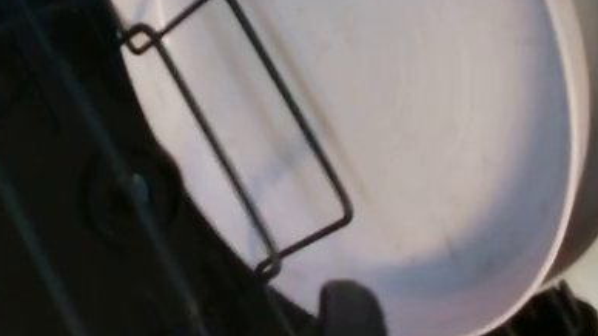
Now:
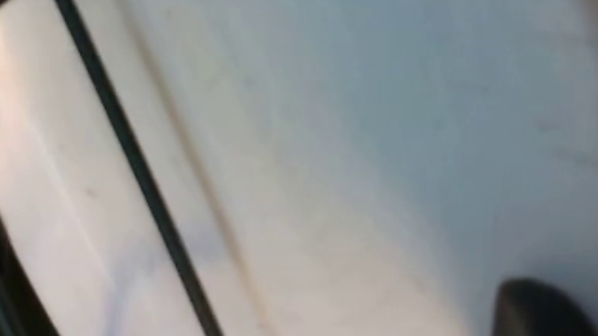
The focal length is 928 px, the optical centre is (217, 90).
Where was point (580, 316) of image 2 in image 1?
on the gripper
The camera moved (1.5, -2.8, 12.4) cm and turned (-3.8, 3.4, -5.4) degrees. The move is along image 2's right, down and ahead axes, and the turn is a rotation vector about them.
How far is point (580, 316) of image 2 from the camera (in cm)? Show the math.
Same point in image 1: it moves with the camera, so can't triangulate
Estimated depth ≈ 10.1 cm
